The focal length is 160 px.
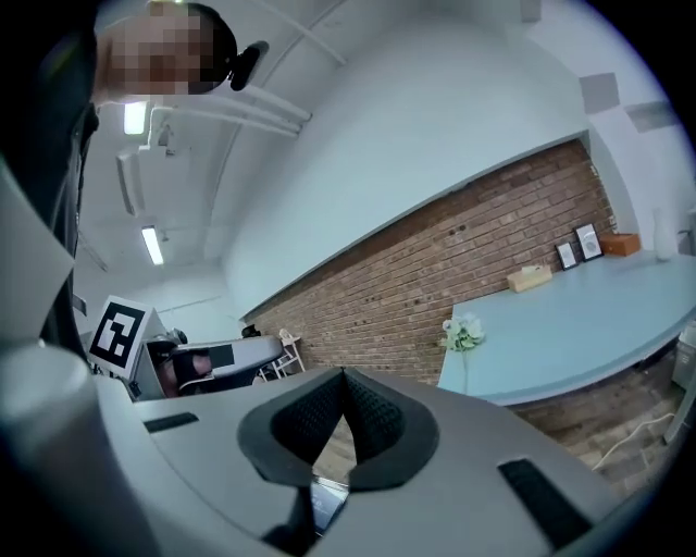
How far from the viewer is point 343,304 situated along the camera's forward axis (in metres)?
1.57

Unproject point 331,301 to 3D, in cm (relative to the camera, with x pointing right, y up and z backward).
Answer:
(-14.5, -17.4, -166.5)

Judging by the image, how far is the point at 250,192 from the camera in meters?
2.06

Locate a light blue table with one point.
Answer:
(587, 317)

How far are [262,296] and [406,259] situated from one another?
2158mm

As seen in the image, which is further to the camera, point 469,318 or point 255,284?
point 255,284

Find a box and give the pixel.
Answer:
(530, 276)

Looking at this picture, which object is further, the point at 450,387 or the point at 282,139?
the point at 282,139

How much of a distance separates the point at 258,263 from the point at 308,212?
131.1 cm

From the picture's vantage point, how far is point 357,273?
1402mm

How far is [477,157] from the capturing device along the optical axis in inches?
23.85

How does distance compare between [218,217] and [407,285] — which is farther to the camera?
[218,217]

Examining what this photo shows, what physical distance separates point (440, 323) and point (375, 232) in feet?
2.63

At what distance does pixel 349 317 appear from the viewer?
155.3cm

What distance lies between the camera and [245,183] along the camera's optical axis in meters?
1.97

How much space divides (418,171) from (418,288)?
2.535 ft

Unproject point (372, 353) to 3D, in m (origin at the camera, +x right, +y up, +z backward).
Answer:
(0.256, -0.643, -1.474)

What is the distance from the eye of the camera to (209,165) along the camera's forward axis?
4.861 feet

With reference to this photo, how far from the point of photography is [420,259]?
106.6 cm
